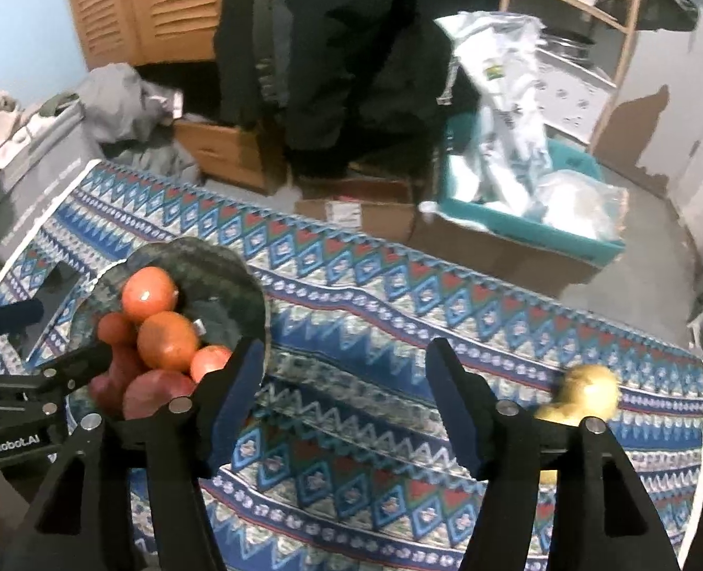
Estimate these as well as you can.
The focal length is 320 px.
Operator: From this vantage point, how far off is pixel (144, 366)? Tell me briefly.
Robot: 252 mm.
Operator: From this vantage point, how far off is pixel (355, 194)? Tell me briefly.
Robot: 736 mm.
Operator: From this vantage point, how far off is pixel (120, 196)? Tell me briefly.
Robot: 401 mm.
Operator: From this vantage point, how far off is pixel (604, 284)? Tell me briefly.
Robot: 809 mm.
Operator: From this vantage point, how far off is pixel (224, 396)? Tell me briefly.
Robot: 83 mm.
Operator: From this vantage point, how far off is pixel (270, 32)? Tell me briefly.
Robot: 406 mm.
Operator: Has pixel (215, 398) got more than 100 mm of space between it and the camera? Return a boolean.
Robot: false
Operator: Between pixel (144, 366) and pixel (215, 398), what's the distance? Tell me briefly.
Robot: Looks like 236 mm.
